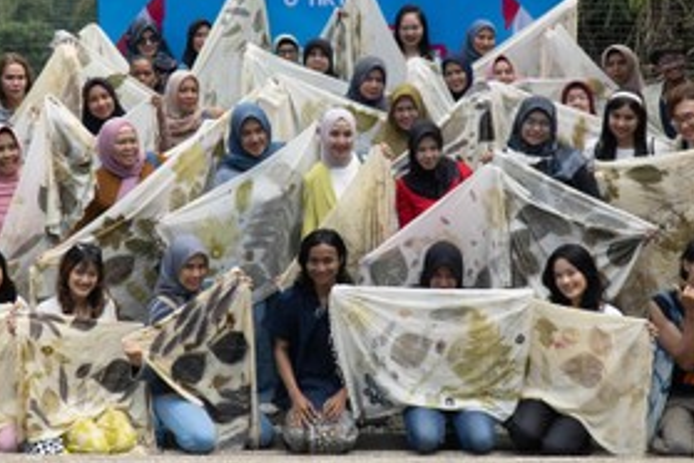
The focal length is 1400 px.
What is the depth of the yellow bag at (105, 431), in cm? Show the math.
Edges: (62, 437), (139, 433)
Real size ≈ 30.5 cm
Size in the image = √((139 - 62)² + (437 - 433)²) = 77 px
Depth = focal length · real size / size in the image = 1400 · 30.5 / 77 = 554.5 cm
